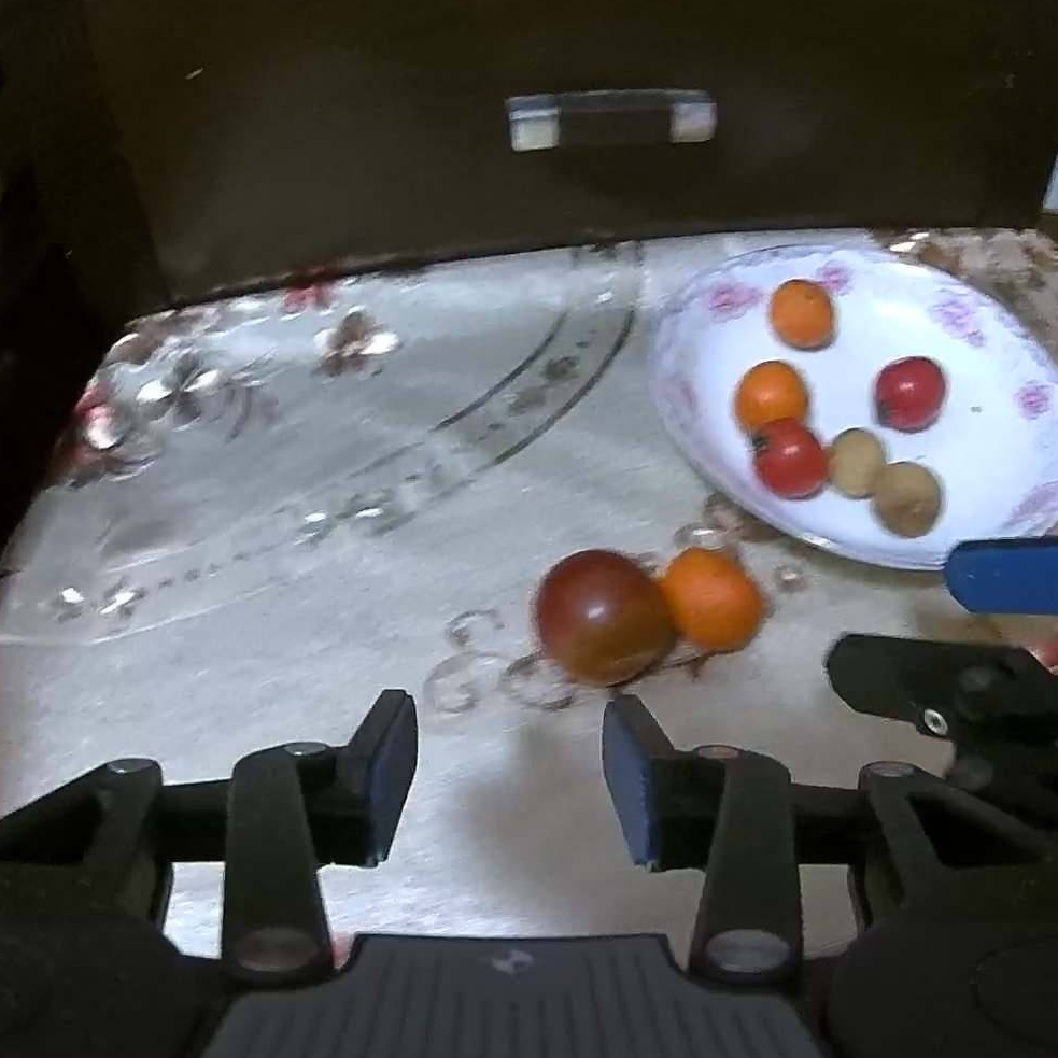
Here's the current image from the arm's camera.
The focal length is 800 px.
<question>Is the small orange seen at (709, 598) less than 48 mm wide?</question>
<answer>yes</answer>
<question>Horizontal direction for moving the white flowered plate seen at (1010, 380) to the dark red tomato seen at (604, 616)? (left/right)</question>
<answer>left</answer>
<question>Which direction, right or left, would a robot push the small orange seen at (709, 598) to get it to the white flowered plate seen at (1010, 380)?</question>
<answer>right</answer>
<question>For moving the small orange seen at (709, 598) to the white flowered plate seen at (1010, 380), state the direction in the image: up or down.</question>
<answer>up</answer>
